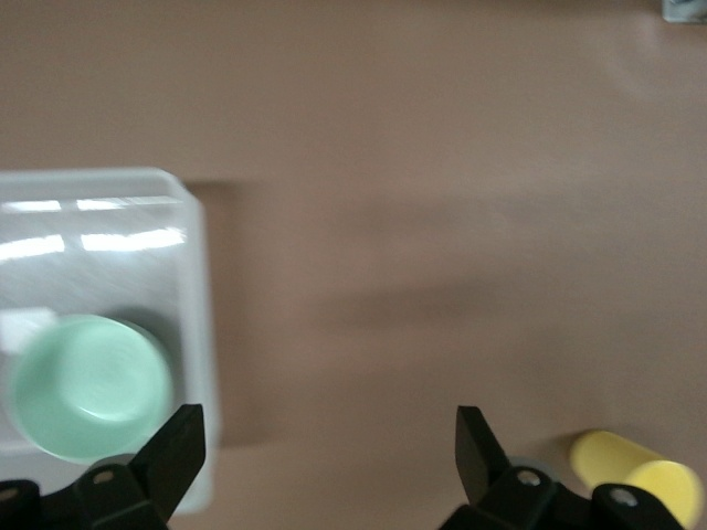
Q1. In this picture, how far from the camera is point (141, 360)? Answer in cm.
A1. 38.4 centimetres

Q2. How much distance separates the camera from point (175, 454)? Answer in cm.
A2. 12.8 centimetres

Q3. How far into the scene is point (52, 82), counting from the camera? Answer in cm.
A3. 35.2 centimetres

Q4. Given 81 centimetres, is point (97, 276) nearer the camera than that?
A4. yes

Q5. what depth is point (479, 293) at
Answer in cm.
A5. 42.0 centimetres

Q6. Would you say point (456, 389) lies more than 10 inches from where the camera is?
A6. yes

